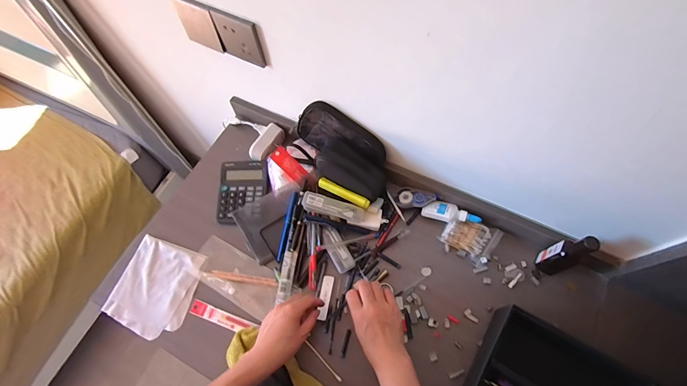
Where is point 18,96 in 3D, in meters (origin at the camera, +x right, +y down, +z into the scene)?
(-1.362, -0.406, 1.389)

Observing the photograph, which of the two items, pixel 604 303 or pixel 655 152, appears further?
pixel 604 303

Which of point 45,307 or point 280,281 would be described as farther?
point 45,307

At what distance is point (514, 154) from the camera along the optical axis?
1.975 ft

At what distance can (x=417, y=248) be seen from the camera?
65.2cm

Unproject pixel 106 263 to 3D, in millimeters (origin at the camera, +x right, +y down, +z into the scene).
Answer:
(-857, 256, 1200)

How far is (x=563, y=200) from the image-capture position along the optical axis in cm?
56.4

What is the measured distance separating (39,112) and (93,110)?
22.7 cm

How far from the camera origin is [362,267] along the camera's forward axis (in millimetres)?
636

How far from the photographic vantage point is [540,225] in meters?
0.596

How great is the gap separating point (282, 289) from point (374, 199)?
239mm

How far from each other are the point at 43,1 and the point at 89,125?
61.7 centimetres

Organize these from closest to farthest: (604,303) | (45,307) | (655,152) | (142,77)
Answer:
(655,152), (604,303), (142,77), (45,307)

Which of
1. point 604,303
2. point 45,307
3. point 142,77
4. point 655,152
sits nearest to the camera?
point 655,152

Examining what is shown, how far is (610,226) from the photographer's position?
1.748 ft

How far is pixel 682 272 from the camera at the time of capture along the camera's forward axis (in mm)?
496

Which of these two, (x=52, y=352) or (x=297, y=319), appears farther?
(x=52, y=352)

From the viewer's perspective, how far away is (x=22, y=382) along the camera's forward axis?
1.058 meters

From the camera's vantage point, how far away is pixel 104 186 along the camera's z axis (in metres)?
1.096

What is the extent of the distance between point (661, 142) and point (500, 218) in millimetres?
250

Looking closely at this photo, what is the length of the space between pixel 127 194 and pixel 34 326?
0.489m

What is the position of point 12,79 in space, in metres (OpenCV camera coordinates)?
(-1.327, -0.457, 1.330)

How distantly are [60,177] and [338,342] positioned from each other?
43.36 inches
